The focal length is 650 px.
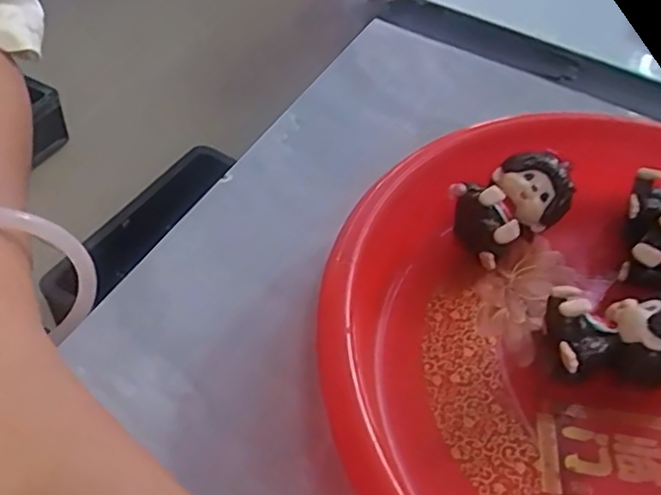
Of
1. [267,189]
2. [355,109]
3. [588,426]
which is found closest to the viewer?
[588,426]

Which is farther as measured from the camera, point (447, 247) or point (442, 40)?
point (442, 40)

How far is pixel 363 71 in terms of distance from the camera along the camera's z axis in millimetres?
274

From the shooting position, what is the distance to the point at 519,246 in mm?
208

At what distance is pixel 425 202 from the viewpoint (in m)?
0.202

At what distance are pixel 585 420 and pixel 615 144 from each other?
0.332 feet

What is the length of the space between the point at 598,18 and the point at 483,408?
276 mm

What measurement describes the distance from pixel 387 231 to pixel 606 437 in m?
0.082

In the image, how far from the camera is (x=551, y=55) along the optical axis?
0.298m

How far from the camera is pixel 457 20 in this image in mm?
313

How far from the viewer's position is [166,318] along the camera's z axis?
0.594 ft

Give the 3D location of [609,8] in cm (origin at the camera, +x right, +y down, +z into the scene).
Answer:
(14.5, -12.4, 34.1)

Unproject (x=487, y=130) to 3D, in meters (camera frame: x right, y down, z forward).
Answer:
(0.050, -0.038, 0.209)

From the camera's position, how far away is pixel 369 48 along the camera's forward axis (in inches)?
11.28

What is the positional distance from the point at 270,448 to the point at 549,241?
0.370 feet

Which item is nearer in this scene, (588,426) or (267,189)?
(588,426)

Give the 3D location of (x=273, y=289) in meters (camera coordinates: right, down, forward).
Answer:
(-0.017, 0.012, 0.190)

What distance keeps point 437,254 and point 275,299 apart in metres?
0.054

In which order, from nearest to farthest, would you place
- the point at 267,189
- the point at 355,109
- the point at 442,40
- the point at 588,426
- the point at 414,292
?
the point at 588,426, the point at 414,292, the point at 267,189, the point at 355,109, the point at 442,40

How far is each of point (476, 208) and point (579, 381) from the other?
0.056 meters

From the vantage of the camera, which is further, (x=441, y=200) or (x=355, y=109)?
(x=355, y=109)

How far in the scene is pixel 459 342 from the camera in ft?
0.597

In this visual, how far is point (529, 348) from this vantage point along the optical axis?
0.184 metres
